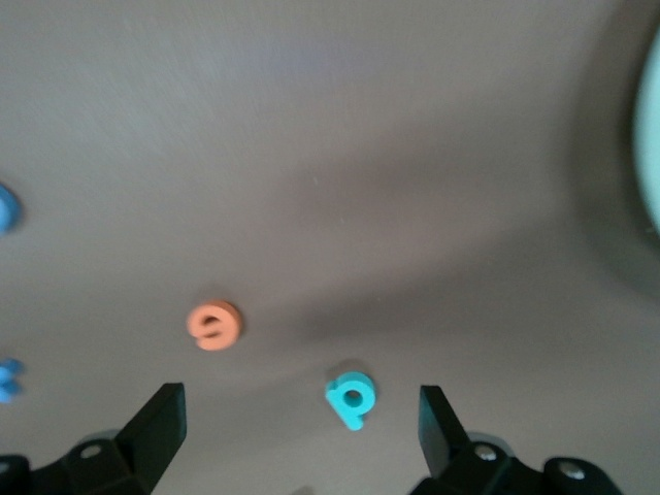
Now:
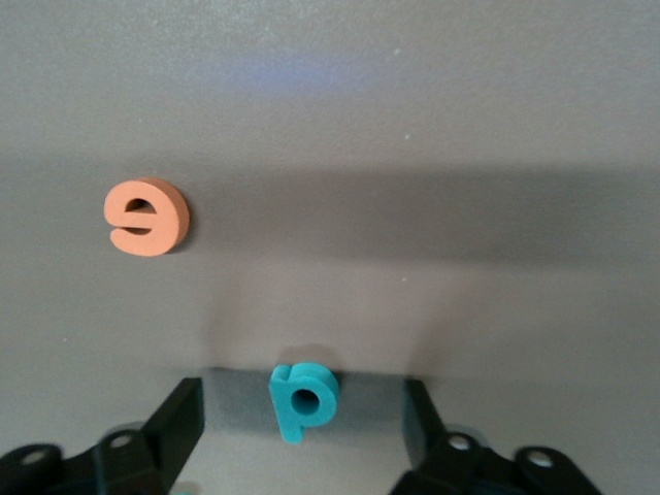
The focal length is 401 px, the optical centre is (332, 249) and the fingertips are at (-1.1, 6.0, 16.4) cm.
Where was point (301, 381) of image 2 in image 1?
[346, 385]
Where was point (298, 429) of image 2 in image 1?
[356, 418]
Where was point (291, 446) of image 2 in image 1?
[357, 433]
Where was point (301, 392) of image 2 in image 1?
[348, 393]
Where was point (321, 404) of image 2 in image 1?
[364, 397]
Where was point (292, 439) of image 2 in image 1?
[355, 426]
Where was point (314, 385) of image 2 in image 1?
[356, 386]
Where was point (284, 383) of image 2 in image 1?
[335, 391]
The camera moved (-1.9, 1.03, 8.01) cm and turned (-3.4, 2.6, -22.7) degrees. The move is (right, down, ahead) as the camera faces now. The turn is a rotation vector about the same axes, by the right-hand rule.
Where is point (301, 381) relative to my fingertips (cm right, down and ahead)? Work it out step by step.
In image 1: (346, 385)
Lens distortion: small
With the camera's turn undone = (346, 385) rotated by (3.4, -2.6, 22.7) degrees = (280, 351)
Parallax in y = 351 - 381 = -30 px
Pixels from centre = 351 - 249 = 102 px
Depth = (focal length * move down - pixels from centre * move ahead) / parallax = (401 * 1.03 - 102 * 8.01) / (-30) = (413.03 - 817.02) / (-30) = -403.99 / (-30) = 13.5 cm
Right of the camera = (x - centre x) * depth / focal length = (301 - 332) * 13.5 / 401 = -1.0 cm
Down from the camera = (y - centre y) * depth / focal length = (381 - 249) * 13.5 / 401 = 4.4 cm
Offset = (right, down, depth) - fingertips = (-1.0, 4.4, 13.5) - (-1.1, 6.0, 16.4) = (0.1, -1.6, -2.9) cm
Would the fingertips close on that exact spot? no
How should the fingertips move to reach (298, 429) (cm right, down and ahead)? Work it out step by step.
In image 1: (356, 418)
Lens distortion: small
With the camera's turn undone = (356, 418) rotated by (3.4, -2.6, 22.7) degrees = (277, 384)
Parallax in y = 384 - 429 = -45 px
Pixels from centre = 384 - 249 = 135 px
Depth = (focal length * move down - pixels from centre * move ahead) / parallax = (401 * 1.03 - 135 * 8.01) / (-45) = (413.03 - 1081.35) / (-45) = -668.32 / (-45) = 14.9 cm
Right of the camera = (x - centre x) * depth / focal length = (298 - 332) * 14.9 / 401 = -1.3 cm
Down from the camera = (y - centre y) * depth / focal length = (429 - 249) * 14.9 / 401 = 6.7 cm
Offset = (right, down, depth) - fingertips = (-1.3, 6.7, 14.9) - (-1.1, 6.0, 16.4) = (-0.2, 0.7, -1.5) cm
Would the fingertips close on that exact spot? yes
